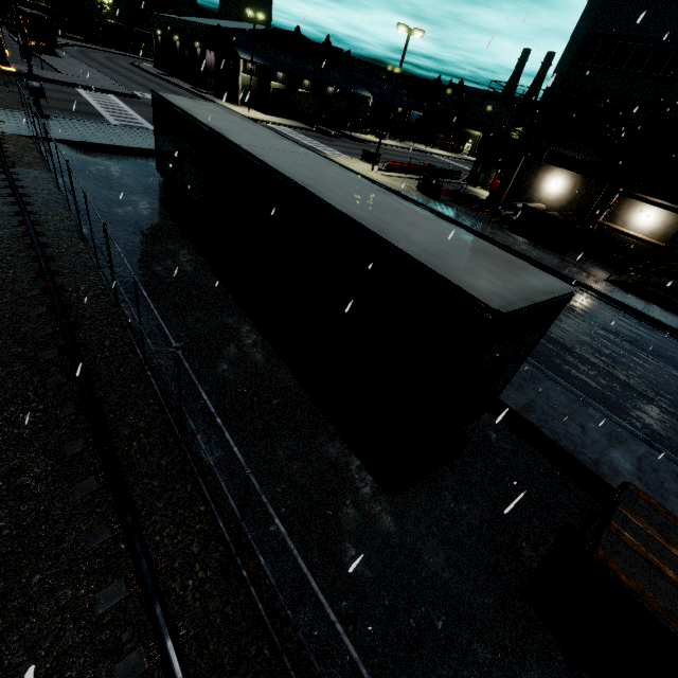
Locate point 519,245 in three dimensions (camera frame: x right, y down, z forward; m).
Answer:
(11.80, -6.12, 22.14)

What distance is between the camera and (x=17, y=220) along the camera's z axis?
9.85 meters

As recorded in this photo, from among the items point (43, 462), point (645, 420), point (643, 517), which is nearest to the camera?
point (43, 462)

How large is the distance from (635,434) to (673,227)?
77.8 ft

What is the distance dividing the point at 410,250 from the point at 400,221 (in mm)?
1426

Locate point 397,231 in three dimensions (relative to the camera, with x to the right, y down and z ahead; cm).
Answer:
(100, -182, 575)

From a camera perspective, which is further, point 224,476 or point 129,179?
point 129,179

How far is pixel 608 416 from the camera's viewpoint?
29.9ft

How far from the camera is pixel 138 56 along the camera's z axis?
260 feet

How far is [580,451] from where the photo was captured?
25.5 feet

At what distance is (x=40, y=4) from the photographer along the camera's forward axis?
68.8 m

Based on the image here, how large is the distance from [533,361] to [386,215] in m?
7.24

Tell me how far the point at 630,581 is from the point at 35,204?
54.7 ft

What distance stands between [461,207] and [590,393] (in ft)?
73.2

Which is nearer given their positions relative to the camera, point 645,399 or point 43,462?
point 43,462

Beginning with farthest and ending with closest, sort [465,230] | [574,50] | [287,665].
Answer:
[574,50]
[465,230]
[287,665]

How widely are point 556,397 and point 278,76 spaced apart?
6250 centimetres

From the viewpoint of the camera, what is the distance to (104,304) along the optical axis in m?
7.98

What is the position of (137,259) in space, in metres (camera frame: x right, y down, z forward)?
(-6.07, -2.41, 10.20)

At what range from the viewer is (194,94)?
4769 centimetres

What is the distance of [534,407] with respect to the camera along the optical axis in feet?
28.6

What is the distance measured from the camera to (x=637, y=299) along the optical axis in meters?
18.7

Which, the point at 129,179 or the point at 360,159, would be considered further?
the point at 360,159
